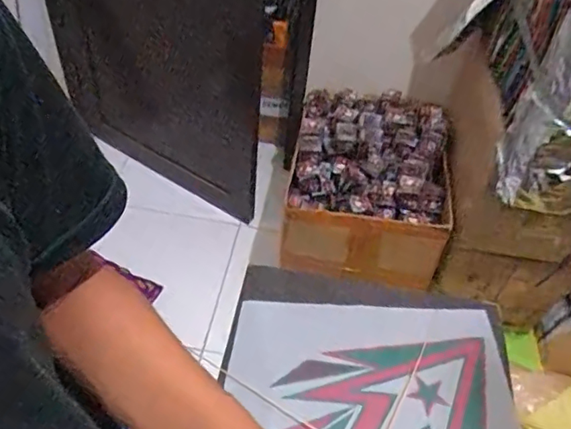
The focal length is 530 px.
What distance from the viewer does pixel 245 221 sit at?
75.98 inches

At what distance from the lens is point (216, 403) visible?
0.330 meters

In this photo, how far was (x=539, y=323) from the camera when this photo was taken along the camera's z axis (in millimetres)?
1602

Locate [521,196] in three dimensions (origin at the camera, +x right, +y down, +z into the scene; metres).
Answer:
(0.500, -0.039, 1.128)

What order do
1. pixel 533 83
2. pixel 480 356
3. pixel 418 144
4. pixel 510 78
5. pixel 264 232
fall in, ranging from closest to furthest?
pixel 480 356 < pixel 533 83 < pixel 510 78 < pixel 418 144 < pixel 264 232

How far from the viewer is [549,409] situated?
149.2 cm

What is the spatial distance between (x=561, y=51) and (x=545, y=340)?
3.232ft

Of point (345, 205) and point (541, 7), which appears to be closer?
point (541, 7)

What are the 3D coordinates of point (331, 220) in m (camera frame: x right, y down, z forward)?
(0.122, 0.016, 1.397)

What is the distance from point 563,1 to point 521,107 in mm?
206

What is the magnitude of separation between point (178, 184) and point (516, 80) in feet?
4.118

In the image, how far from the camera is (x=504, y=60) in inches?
49.93

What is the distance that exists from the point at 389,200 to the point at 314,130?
12.28 inches

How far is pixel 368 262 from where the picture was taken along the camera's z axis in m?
1.458

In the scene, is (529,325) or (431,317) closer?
(431,317)

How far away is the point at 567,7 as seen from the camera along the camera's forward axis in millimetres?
976

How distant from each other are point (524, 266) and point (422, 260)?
29.6 cm

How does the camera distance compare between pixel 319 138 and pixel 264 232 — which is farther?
pixel 264 232

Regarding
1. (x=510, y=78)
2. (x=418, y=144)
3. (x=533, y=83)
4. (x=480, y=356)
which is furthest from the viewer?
(x=418, y=144)

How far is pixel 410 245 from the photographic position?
138.6 cm

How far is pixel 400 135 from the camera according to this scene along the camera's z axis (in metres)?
1.576

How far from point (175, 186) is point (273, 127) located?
459 millimetres

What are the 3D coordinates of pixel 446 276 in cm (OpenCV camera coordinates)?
(42.3, 16.2, 139.6)
